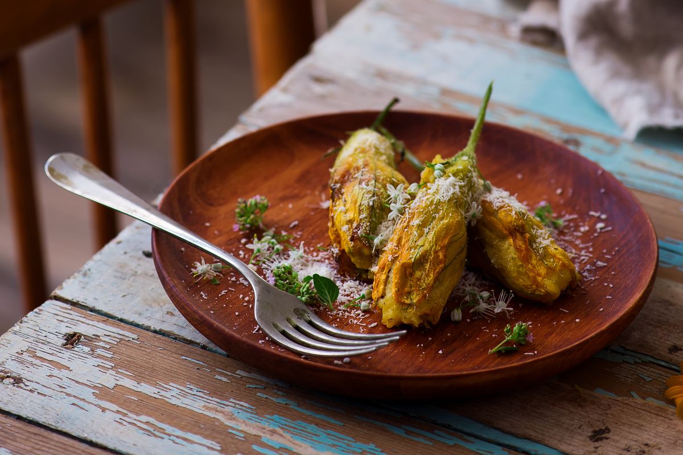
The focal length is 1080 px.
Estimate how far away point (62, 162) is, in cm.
55.7
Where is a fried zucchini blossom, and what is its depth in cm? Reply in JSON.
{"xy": [430, 239], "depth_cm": 48.7}
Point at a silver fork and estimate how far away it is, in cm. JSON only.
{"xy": [266, 295], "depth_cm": 49.0}
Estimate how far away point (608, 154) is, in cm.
67.9
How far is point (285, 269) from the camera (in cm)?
51.2
